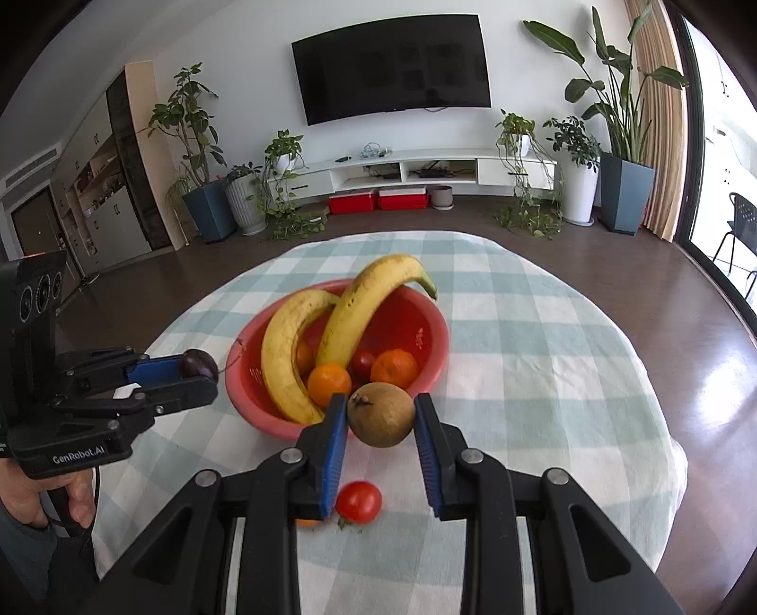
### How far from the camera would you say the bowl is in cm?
22.3

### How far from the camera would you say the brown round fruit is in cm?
10.0

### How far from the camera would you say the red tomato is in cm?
16.1

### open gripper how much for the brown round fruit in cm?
2.6

